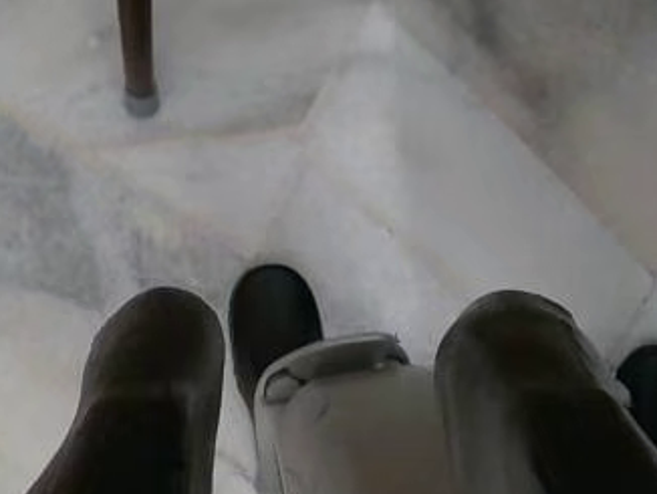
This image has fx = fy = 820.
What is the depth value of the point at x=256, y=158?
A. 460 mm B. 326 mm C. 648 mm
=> C
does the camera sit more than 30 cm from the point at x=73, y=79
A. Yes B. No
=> A
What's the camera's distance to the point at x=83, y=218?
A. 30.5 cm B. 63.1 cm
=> B
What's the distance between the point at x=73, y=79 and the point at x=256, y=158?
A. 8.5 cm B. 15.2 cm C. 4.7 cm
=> B
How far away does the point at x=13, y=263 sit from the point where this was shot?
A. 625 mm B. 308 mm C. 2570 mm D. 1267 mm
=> A
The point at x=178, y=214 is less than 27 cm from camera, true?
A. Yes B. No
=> B
